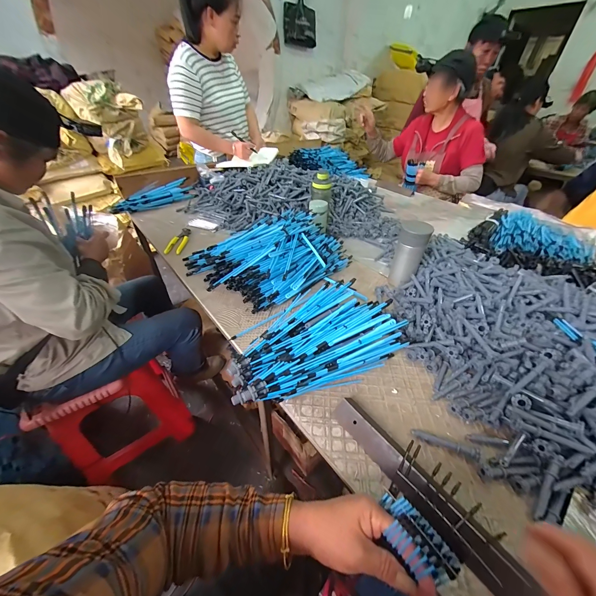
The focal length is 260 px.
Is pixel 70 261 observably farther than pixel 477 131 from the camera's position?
No

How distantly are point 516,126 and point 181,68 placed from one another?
1905 millimetres

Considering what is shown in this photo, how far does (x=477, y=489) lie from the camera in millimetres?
359

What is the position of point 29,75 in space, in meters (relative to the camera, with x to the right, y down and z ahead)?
(-1.431, -1.187, 1.376)

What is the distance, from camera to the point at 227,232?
3.056 ft

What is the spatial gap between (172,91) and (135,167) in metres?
0.983

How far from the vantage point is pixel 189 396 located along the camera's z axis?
4.188 feet

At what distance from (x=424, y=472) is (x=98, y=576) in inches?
14.07

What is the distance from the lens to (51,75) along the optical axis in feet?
4.668

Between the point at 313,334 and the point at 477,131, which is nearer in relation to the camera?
the point at 313,334

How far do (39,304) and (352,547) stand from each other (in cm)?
68.7

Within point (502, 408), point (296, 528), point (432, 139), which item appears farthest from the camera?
point (432, 139)

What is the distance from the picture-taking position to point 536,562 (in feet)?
0.670

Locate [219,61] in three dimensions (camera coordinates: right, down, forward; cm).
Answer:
(-35.0, -105.8, 115.7)

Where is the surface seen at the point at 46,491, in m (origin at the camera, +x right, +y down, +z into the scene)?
(-0.488, 0.376, 0.502)

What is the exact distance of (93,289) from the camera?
62.3 centimetres

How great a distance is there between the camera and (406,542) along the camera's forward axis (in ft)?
0.816

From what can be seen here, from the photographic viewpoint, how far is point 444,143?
1.295 meters

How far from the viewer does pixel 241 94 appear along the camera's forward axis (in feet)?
4.154

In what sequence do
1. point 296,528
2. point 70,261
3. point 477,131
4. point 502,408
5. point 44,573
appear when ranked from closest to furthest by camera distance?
1. point 44,573
2. point 296,528
3. point 502,408
4. point 70,261
5. point 477,131

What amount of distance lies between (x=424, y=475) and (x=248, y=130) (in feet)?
5.183

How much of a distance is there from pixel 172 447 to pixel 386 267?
1122 millimetres

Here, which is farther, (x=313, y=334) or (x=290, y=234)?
(x=290, y=234)
